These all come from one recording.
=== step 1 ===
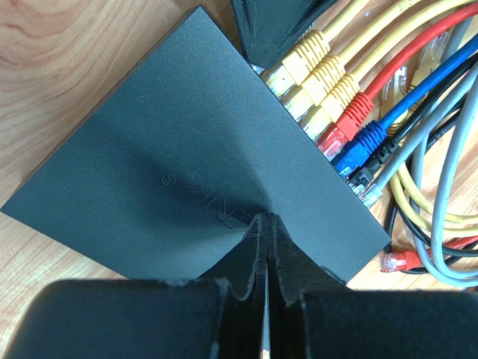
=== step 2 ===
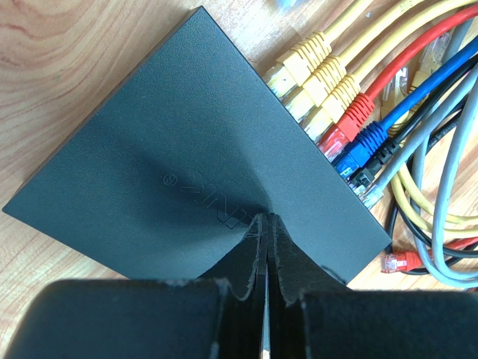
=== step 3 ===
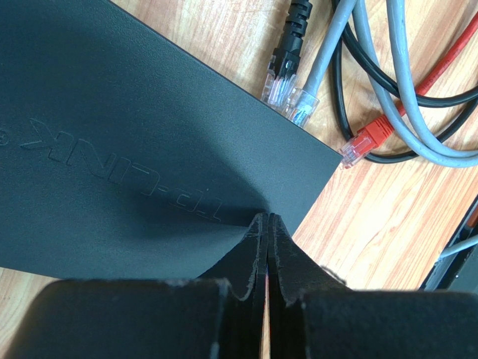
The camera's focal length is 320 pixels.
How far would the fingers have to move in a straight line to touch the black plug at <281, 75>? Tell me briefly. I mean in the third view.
6.6 cm from the fingertips.

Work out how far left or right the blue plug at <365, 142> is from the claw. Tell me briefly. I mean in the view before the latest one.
Something like 4.9 cm to the right.

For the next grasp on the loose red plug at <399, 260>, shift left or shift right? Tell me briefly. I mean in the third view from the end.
Right, as far as I can tell.

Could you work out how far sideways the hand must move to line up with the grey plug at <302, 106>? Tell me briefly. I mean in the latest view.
Just about 1.5 cm to the right.

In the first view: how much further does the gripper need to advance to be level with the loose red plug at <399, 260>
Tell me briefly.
It's 2.0 cm.

